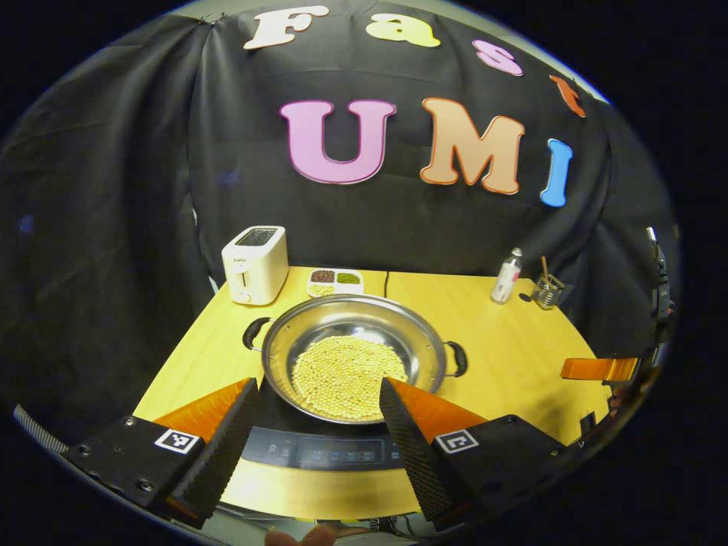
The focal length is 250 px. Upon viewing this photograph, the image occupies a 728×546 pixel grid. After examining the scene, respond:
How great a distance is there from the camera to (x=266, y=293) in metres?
0.542

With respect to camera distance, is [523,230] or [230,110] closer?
[230,110]

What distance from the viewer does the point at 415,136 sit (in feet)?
1.782

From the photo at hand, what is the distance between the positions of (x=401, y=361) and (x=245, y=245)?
474mm

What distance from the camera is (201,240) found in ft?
2.214

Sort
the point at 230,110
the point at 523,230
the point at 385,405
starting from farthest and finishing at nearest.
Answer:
the point at 523,230 > the point at 230,110 > the point at 385,405

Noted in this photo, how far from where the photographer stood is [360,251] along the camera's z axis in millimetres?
747

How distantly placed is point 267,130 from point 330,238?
1.362ft

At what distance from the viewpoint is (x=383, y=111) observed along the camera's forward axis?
0.501m

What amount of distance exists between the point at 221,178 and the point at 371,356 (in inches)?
26.50

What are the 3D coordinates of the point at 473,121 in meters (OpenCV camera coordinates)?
(0.330, -0.464, 0.494)

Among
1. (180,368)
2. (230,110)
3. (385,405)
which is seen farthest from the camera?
(230,110)

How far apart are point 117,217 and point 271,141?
1.528ft

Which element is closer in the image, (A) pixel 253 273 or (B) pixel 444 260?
(A) pixel 253 273

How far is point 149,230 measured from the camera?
44.1cm

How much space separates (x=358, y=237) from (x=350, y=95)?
479mm

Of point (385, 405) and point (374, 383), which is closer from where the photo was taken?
point (385, 405)

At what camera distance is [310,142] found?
1.812ft

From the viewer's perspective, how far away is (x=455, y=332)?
546mm

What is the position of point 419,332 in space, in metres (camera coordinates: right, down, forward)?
(0.095, 0.110, 0.383)

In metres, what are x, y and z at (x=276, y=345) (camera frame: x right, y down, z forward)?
(-0.132, 0.128, 0.341)

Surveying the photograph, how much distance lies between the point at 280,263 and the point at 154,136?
22.25 inches

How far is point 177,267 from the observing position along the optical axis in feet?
1.902
